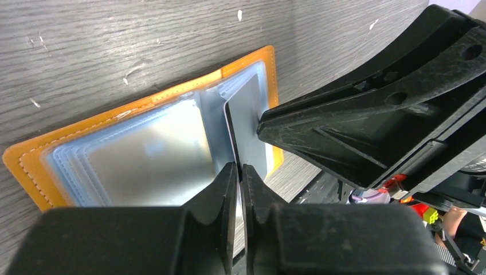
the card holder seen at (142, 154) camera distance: 4.8 inches
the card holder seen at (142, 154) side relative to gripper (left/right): left
